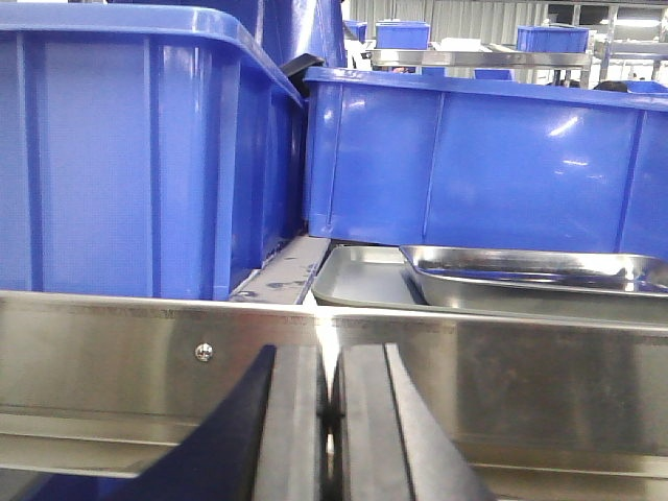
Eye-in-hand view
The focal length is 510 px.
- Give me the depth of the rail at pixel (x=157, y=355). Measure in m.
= 0.284
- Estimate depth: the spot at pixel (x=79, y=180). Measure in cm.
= 27.2
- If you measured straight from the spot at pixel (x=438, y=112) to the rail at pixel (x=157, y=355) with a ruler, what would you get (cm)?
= 35.4
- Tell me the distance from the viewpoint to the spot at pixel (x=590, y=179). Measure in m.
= 0.546
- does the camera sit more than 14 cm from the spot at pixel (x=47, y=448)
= Yes
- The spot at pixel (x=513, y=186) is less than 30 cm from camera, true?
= No
